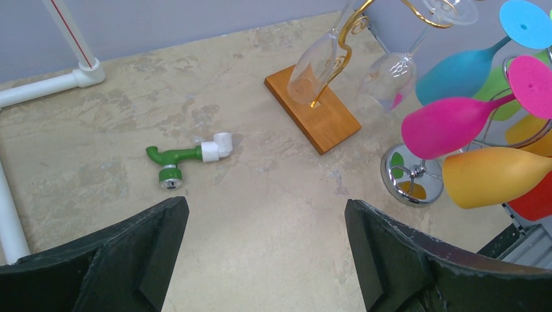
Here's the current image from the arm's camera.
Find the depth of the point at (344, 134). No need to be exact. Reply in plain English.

The camera sees the point at (344, 134) at a depth of 61 centimetres.

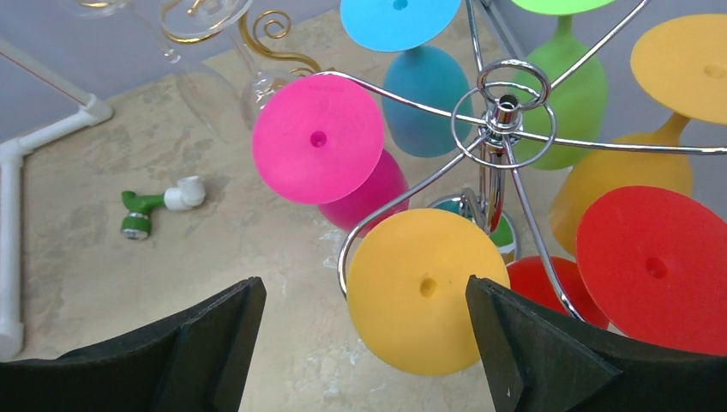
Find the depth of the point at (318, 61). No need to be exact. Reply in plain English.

The camera sees the point at (318, 61) at a depth of 65 centimetres.

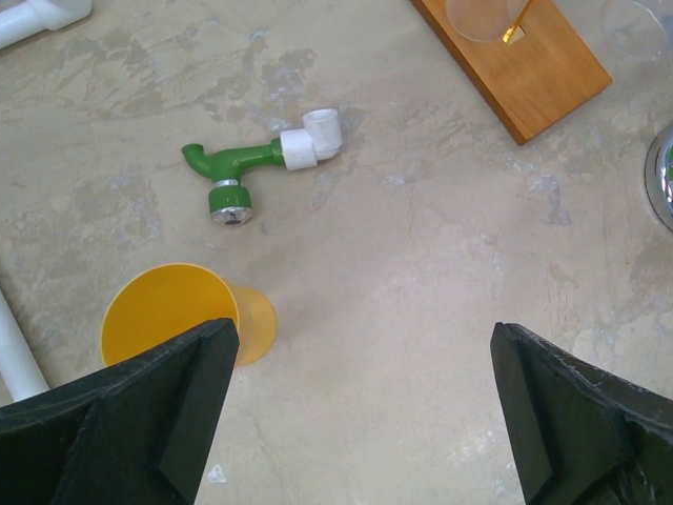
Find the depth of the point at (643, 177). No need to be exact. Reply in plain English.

The camera sees the point at (643, 177) at a depth of 45 centimetres.

